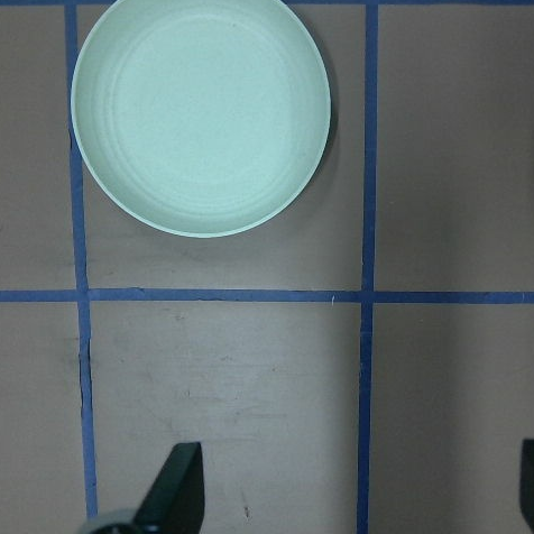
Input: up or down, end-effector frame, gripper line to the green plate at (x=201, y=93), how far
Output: 16.9 cm up relative to the gripper axis.
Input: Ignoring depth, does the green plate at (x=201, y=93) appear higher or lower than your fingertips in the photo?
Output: In the photo, the green plate at (x=201, y=93) appears higher than the fingertips.
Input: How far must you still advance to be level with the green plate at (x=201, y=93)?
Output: Approximately 27.8 cm.
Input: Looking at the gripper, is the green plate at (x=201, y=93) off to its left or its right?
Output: The green plate at (x=201, y=93)? left.
